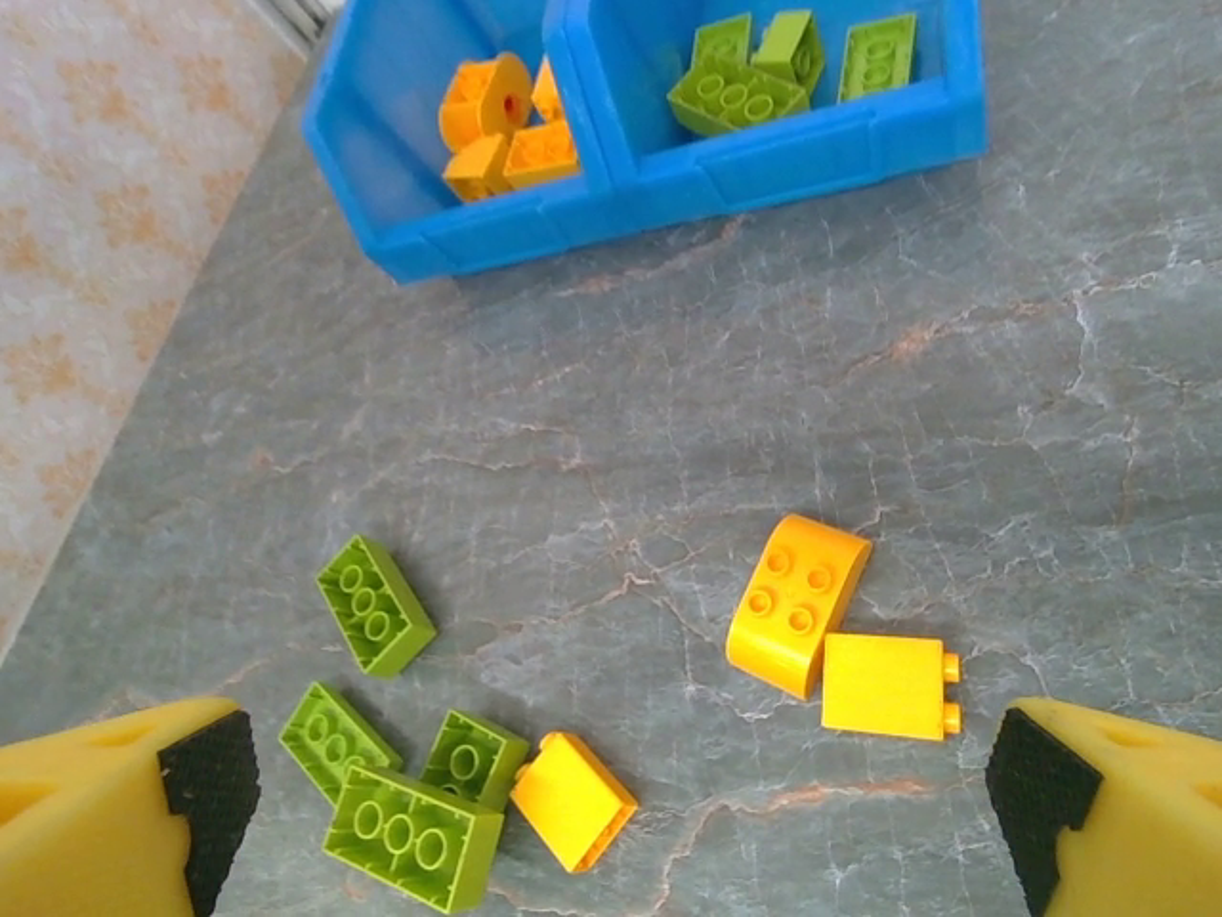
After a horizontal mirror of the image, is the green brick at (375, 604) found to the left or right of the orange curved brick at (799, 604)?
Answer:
Right.
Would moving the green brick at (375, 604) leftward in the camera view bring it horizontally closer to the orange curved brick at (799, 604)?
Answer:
No.
